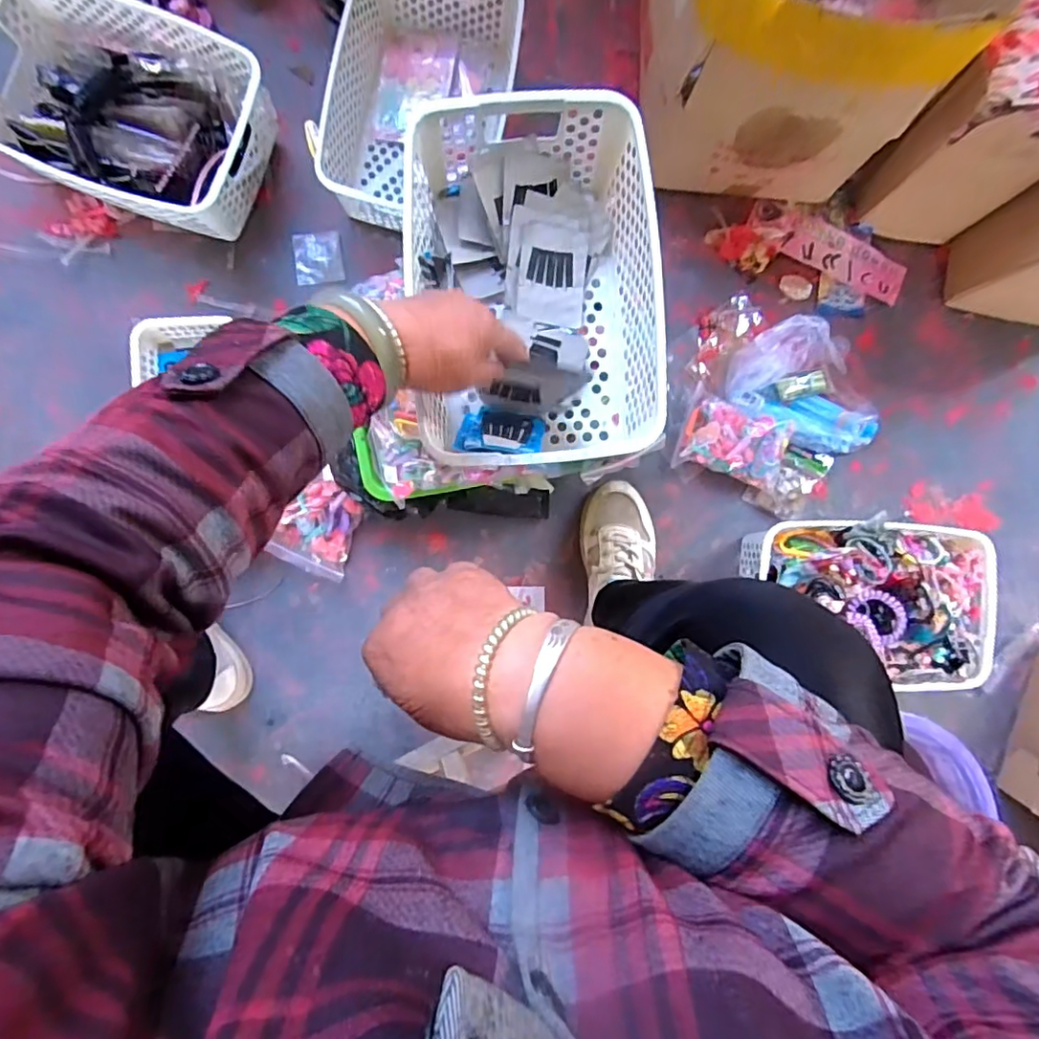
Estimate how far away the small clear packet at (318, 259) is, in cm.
73.6
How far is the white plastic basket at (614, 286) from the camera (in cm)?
49.6
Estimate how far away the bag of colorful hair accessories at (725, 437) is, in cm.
75.9
